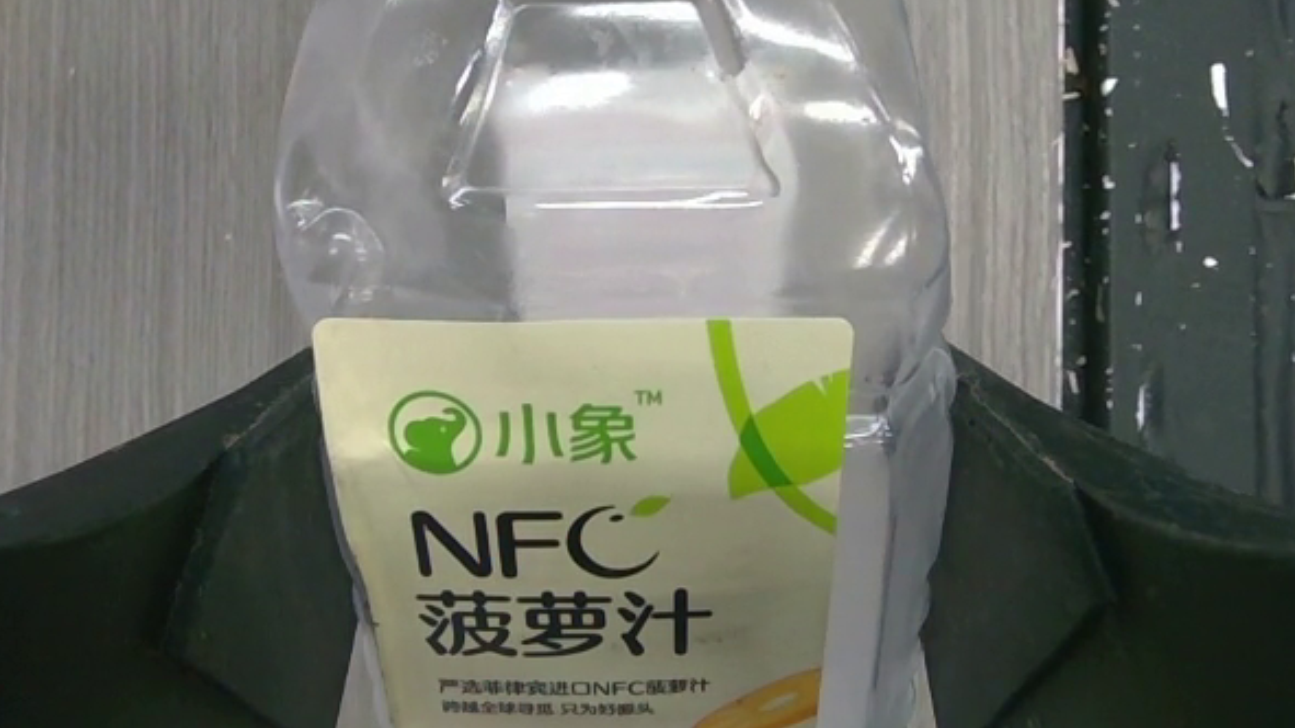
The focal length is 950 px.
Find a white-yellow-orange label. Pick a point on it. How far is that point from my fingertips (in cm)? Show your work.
Where the fingertips would meet: at (632, 342), depth ≈ 14.9 cm
White-yellow-orange label: at (586, 465), depth ≈ 9.2 cm
Ahead = object depth − fingertip depth = 9.2 − 14.9 = -5.7 cm
Right of the fingertips ≈ -0.3 cm
Down from the fingertips ≈ 0.5 cm
Total distance = √(ahead² + right² + down²) = √((-5.7)² + (-0.3)² + 0.5²) = 5.7 cm
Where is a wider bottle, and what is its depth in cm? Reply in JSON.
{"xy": [603, 130], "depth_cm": 8.5}
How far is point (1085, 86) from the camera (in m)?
0.267
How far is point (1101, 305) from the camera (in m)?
0.263
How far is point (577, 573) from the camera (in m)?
0.097
